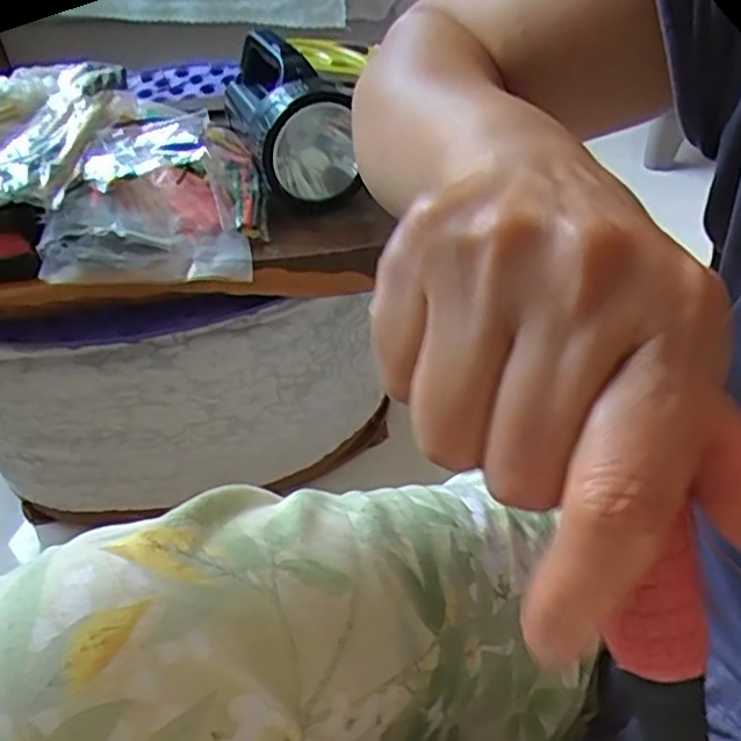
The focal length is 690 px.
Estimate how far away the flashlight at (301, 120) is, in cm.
68.8
